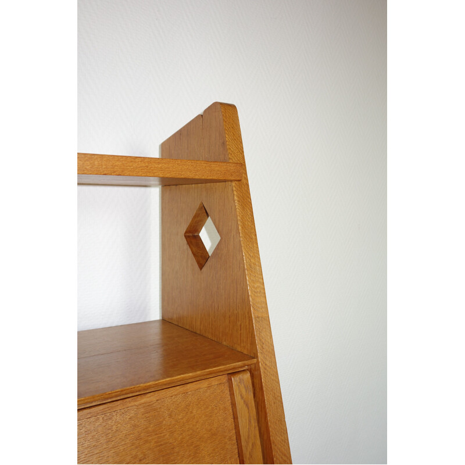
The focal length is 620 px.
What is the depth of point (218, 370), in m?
0.845
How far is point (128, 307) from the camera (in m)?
1.161
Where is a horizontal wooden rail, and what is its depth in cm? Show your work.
Position in the image: (151, 171)
Edges: (77, 168), (241, 173)
Size in the image = √((241 − 77)² + (173 − 168)²) = 164 px
Real size ≈ 21.8 cm
Depth = focal length × real size ÷ size in the image = 620 × 21.8 ÷ 164 = 82.4 cm
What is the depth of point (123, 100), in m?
1.156
